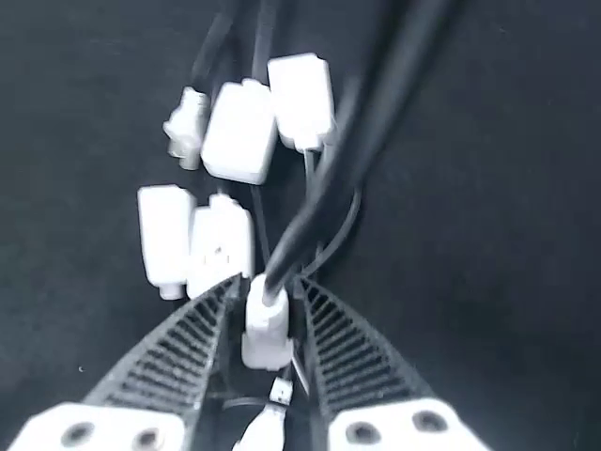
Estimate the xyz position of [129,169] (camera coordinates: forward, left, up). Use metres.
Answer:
(0.254, 0.098, 0.029)

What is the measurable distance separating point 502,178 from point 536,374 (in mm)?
100

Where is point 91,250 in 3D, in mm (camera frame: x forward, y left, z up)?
(243, 115, -18)

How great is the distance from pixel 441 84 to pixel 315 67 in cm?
7.6

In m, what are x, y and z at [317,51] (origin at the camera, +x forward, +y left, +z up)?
(0.264, -0.014, 0.103)

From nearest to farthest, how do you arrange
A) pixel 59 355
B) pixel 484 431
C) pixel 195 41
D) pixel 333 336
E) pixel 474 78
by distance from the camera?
pixel 333 336 < pixel 484 431 < pixel 59 355 < pixel 474 78 < pixel 195 41

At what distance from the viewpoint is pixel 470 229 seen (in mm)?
226

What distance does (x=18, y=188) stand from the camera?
0.258 meters

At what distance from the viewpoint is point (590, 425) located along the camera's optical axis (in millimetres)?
196

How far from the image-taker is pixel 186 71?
269mm

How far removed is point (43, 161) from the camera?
0.261 meters

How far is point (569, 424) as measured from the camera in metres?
0.198

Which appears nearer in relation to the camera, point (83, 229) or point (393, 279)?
point (393, 279)

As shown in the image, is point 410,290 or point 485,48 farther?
point 485,48

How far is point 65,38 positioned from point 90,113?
0.063 meters

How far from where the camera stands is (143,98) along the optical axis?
0.873 ft

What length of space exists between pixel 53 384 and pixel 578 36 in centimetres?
35.3

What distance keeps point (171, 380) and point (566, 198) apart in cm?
22.3

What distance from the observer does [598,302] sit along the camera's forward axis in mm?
210

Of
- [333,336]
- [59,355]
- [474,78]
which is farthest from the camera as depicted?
[474,78]

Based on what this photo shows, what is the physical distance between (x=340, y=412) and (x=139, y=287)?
0.182 m

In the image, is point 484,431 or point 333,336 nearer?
point 333,336

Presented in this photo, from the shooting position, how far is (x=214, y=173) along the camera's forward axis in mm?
230
